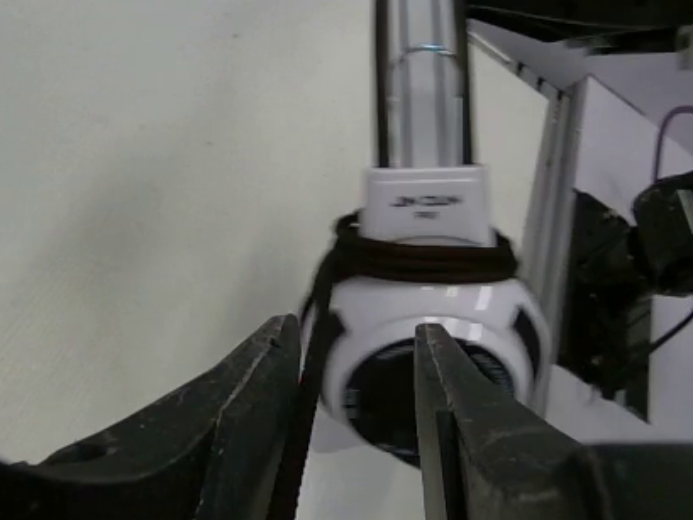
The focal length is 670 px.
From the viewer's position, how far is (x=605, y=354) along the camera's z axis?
1.861 ft

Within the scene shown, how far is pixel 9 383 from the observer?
351 mm

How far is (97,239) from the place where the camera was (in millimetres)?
408

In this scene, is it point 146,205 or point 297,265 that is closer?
point 146,205

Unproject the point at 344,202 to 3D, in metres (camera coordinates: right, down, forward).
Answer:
(-0.001, -0.044, 0.513)

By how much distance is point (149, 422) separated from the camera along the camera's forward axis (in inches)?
3.54

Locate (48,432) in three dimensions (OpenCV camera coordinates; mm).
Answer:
(-153, 89, 349)

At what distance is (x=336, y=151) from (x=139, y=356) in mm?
231

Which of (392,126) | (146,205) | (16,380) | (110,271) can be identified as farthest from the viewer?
(146,205)

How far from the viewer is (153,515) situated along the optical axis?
0.214 feet

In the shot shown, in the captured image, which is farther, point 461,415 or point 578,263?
point 578,263

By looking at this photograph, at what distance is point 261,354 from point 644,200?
0.481 m

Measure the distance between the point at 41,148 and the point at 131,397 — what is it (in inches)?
6.50

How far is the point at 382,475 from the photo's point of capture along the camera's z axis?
1.398ft

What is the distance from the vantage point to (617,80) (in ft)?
2.501

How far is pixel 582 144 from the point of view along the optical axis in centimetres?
70.0

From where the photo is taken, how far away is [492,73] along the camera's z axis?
685 millimetres

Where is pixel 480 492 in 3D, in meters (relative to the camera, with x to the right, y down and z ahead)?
(0.013, 0.023, 0.064)

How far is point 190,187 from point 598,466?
1.434 ft

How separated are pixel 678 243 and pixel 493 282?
12.90 inches

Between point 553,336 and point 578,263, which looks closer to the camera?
point 553,336

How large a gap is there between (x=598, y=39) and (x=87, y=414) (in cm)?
31.3

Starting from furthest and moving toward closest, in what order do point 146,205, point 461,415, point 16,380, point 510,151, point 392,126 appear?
1. point 510,151
2. point 146,205
3. point 16,380
4. point 392,126
5. point 461,415
